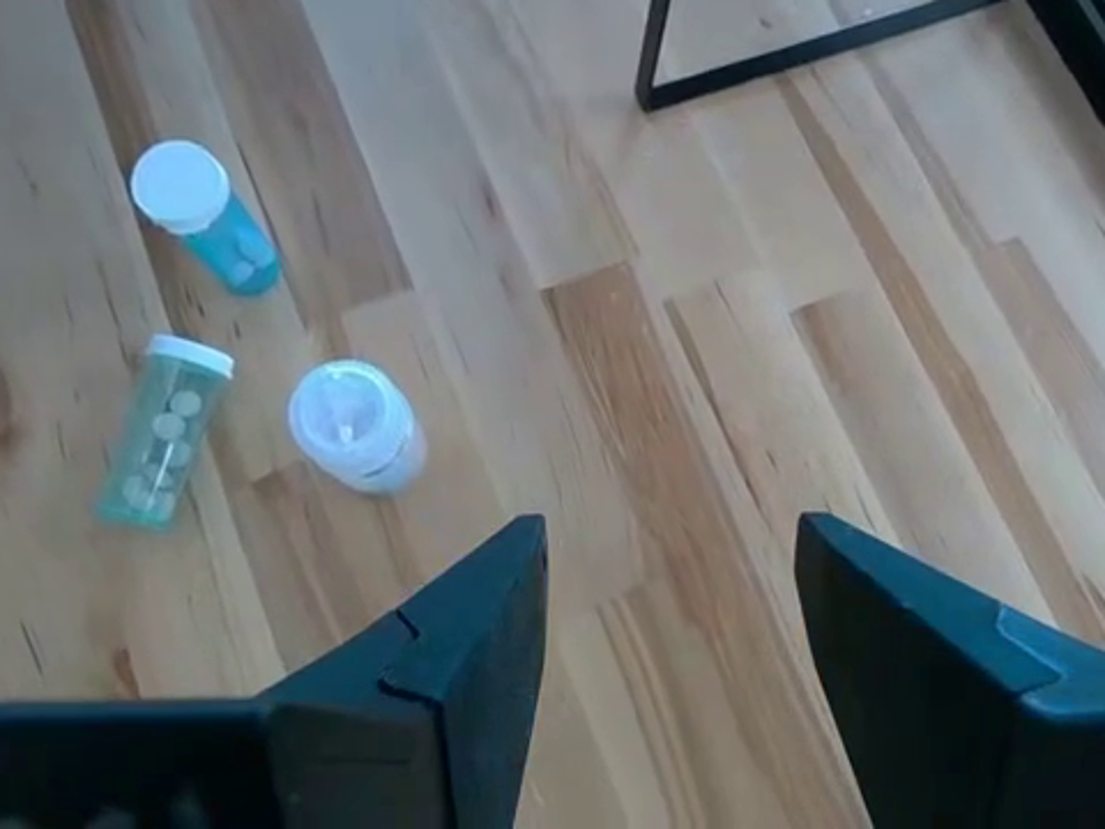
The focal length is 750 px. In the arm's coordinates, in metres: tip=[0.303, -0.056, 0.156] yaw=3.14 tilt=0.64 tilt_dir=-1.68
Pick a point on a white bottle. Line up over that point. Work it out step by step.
White bottle: at (353, 427)
Spot straight below the gripper: (605, 592)
Offset right in the image ≈ -0.078 m
Offset up in the image ≈ 0.043 m
Image right, in the arm's axes = (cos(yaw), sin(yaw)) = (cos(3.14), sin(3.14)) = (-1.000, 0.002)
Image up, in the arm's axes = (-sin(yaw), cos(yaw)) = (-0.002, -1.000)
Move = offset right * image right + offset up * image up = -0.078 * (-1.000, 0.002) + 0.043 * (-0.002, -1.000) = (0.078, -0.043) m
New position = tip + move = (0.303, -0.056) + (0.078, -0.043) = (0.381, -0.099) m
Length of the move = sqrt(0.078^2 + (-0.043)^2) = 0.089 m
Already lined up (within 0.02 m)? 0.089 >= 0.02, so no
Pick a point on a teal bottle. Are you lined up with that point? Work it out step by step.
Teal bottle: at (155, 431)
Spot straight below the gripper: (605, 592)
Offset right in the image ≈ -0.156 m
Offset up in the image ≈ 0.051 m
Image right, in the arm's axes = (cos(yaw), sin(yaw)) = (cos(3.14), sin(3.14)) = (-1.000, 0.002)
Image up, in the arm's axes = (-sin(yaw), cos(yaw)) = (-0.002, -1.000)
Move = offset right * image right + offset up * image up = -0.156 * (-1.000, 0.002) + 0.051 * (-0.002, -1.000) = (0.156, -0.051) m
New position = tip + move = (0.303, -0.056) + (0.156, -0.051) = (0.459, -0.107) m
Length of the move = sqrt(0.156^2 + (-0.051)^2) = 0.164 m
Lined up (within 0.02 m)? 0.164 >= 0.02, so no
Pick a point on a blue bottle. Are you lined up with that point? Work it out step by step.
Blue bottle: at (208, 217)
Spot straight below the gripper: (605, 592)
Offset right in the image ≈ -0.127 m
Offset up in the image ≈ 0.107 m
Image right, in the arm's axes = (cos(yaw), sin(yaw)) = (cos(3.14), sin(3.14)) = (-1.000, 0.002)
Image up, in the arm's axes = (-sin(yaw), cos(yaw)) = (-0.002, -1.000)
Move = offset right * image right + offset up * image up = -0.127 * (-1.000, 0.002) + 0.107 * (-0.002, -1.000) = (0.127, -0.107) m
New position = tip + move = (0.303, -0.056) + (0.127, -0.107) = (0.430, -0.163) m
Length of the move = sqrt(0.127^2 + (-0.107)^2) = 0.166 m
Lined up (within 0.02 m)? 0.166 >= 0.02, so no
